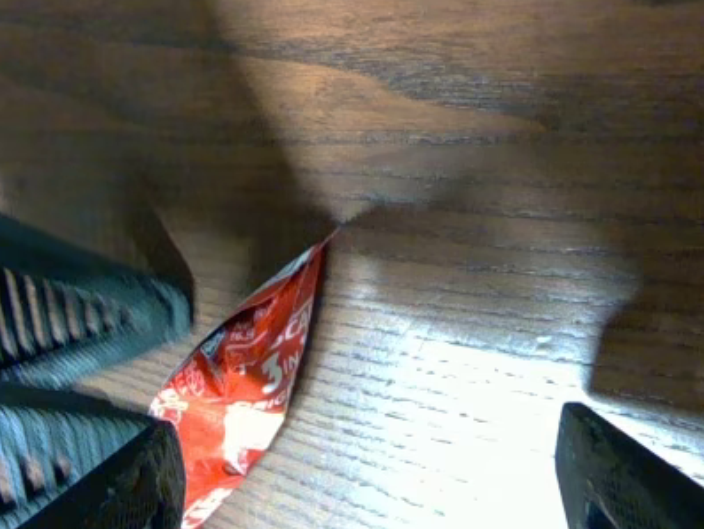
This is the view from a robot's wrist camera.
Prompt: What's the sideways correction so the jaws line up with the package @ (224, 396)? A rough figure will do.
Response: 1 inch left.

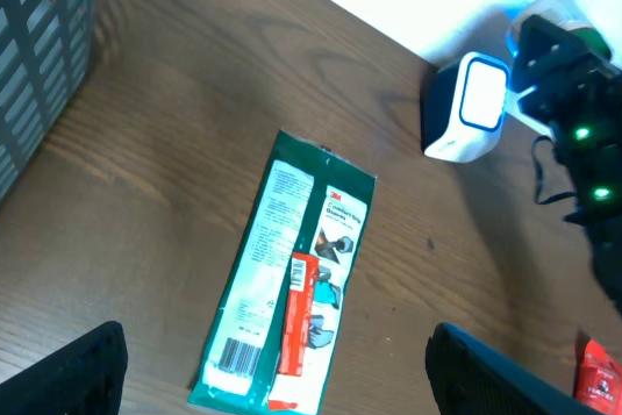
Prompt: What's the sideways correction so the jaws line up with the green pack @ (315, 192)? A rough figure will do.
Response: 2 inches right.

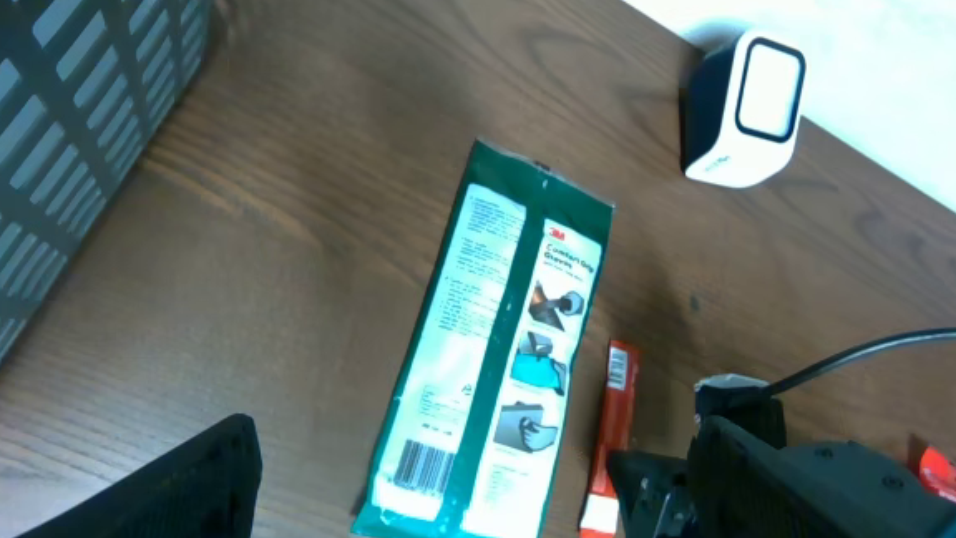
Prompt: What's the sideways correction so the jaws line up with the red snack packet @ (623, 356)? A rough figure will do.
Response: 5 inches right.

